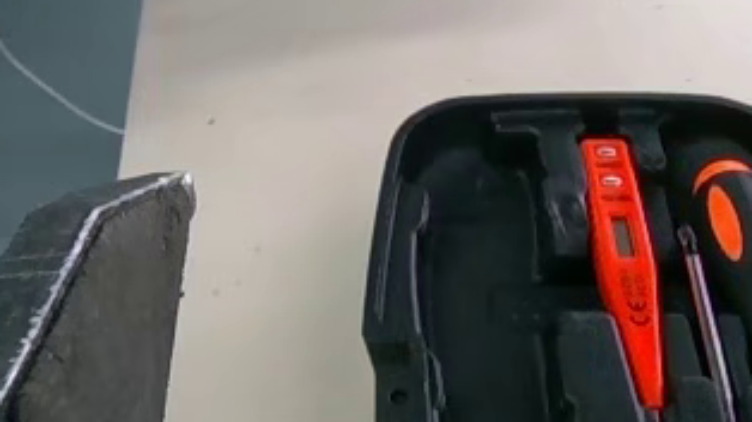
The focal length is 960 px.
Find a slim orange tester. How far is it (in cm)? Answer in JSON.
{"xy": [623, 267], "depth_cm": 28.1}
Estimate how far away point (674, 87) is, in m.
0.366
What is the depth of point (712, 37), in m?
0.392
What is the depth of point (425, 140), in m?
0.316
